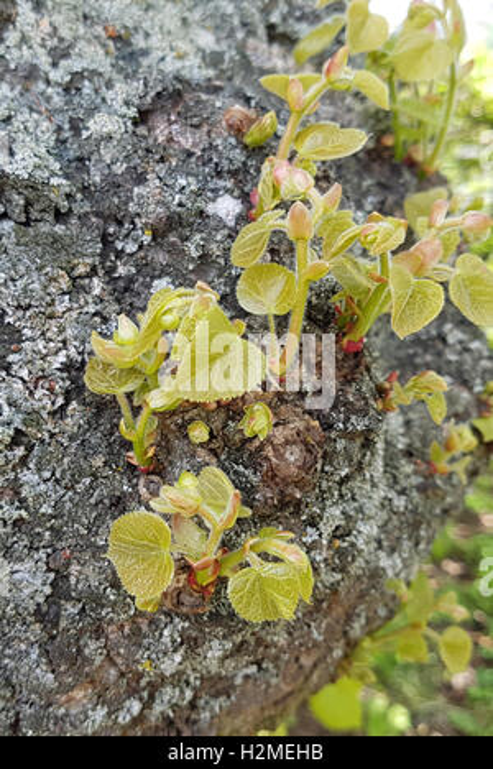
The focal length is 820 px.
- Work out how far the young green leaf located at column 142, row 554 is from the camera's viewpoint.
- 28 centimetres
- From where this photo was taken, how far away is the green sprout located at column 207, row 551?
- 29 centimetres
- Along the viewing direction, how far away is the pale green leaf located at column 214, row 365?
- 27 centimetres
